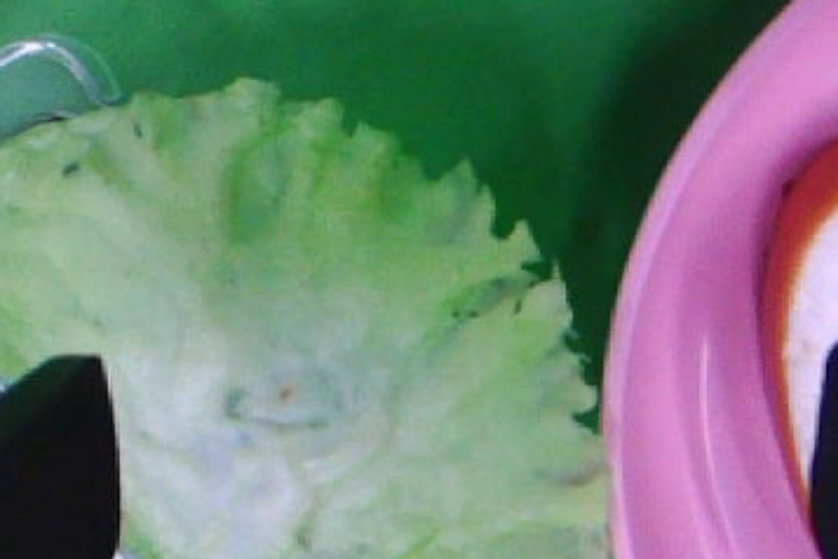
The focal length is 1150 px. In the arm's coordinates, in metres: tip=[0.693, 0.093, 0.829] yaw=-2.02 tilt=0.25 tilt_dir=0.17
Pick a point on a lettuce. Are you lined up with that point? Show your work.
Lettuce: at (362, 482)
Spot straight below the gripper: (503, 288)
Gap right in the picture ≈ -0.019 m
Gap up in the picture ≈ -0.028 m
Picture right, in the arm's axes = (cos(yaw), sin(yaw)) = (cos(-2.02), sin(-2.02)) = (-0.434, -0.901)
Picture up, in the arm's axes = (-sin(yaw), cos(yaw)) = (0.901, -0.434)
Move = gap right × picture right + gap up × picture up = -0.019 × (-0.434, -0.901) + (-0.028) × (0.901, -0.434) = (-0.017, 0.029) m
Goal = tip + move = (0.693, 0.093) + (-0.017, 0.029) = (0.676, 0.122) m
Distance to move = √((-0.017)² + 0.029²) = 0.034 m
Lined up (within 0.02 m)? 0.034 ≥ 0.02, so no
